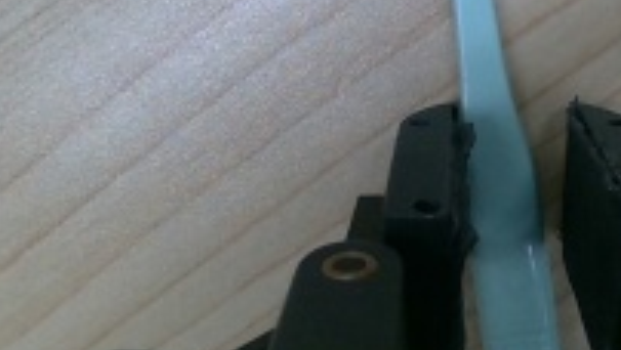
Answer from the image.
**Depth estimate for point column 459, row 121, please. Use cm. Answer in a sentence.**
Measured from the camera, point column 459, row 121 is 9.3 cm away.

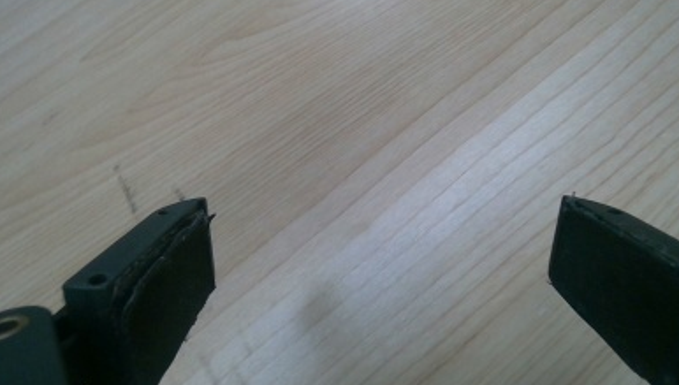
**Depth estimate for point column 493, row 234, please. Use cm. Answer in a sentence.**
Measured from the camera, point column 493, row 234 is 13.7 cm away.

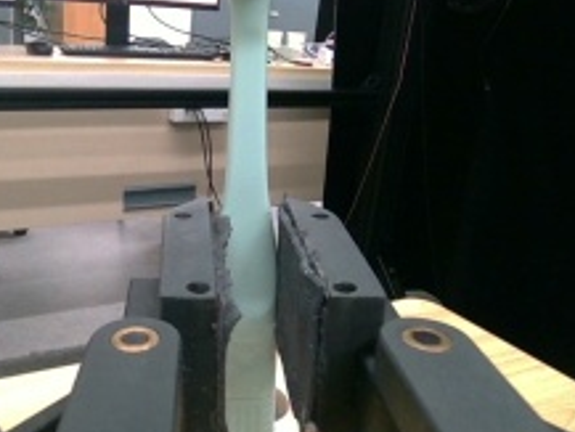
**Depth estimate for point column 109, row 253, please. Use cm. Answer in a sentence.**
Measured from the camera, point column 109, row 253 is 219.1 cm away.

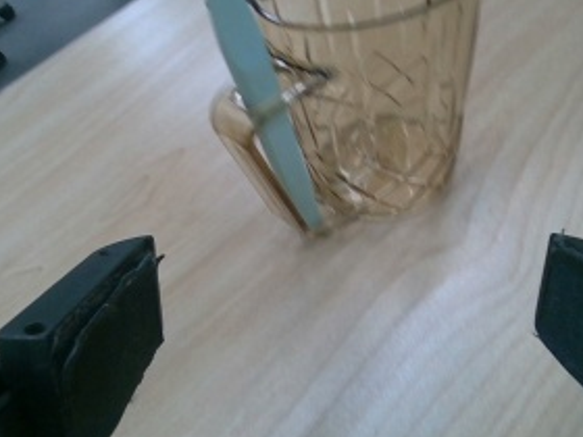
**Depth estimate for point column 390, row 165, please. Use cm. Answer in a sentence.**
Measured from the camera, point column 390, row 165 is 17.2 cm away.

